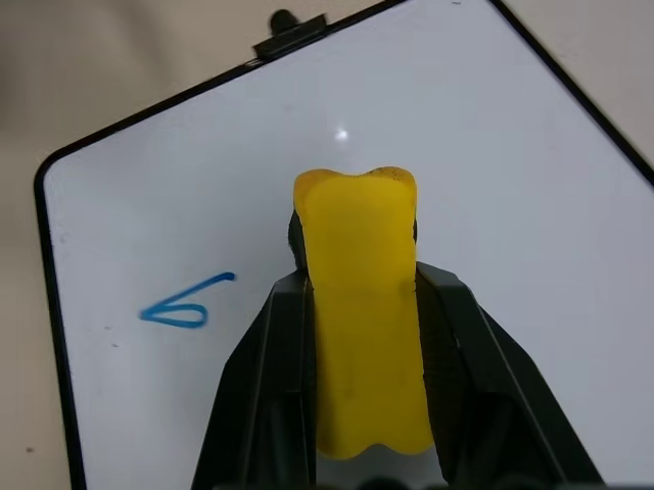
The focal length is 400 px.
**Question:** Is the gap between the camera and the surface at 187,255 smaller than 30cm?
1: No
2: Yes
**Answer:** 2

**Question:** what is distance of the surface at 28,177 to the camera
1: 38.0cm
2: 17.5cm
3: 8.1cm
**Answer:** 2

**Question:** How far back from the lens is the surface at 261,67?
1: 9.4cm
2: 57.6cm
3: 17.3cm
4: 31.5cm
**Answer:** 3

**Question:** What's the distance to the surface at 47,208 from the camera position?
1: 16.5cm
2: 9.4cm
**Answer:** 1

**Question:** If I'm looking through this camera, how far away is the surface at 541,40?
1: 25.0cm
2: 39.1cm
3: 16.0cm
**Answer:** 3

**Question:** Depth to the surface at 539,415, please.
1: 9.8cm
2: 6.1cm
3: 3.8cm
**Answer:** 2

**Question:** Looking at this photo, what's the depth of the surface at 313,323?
1: 18.6cm
2: 8.5cm
**Answer:** 2

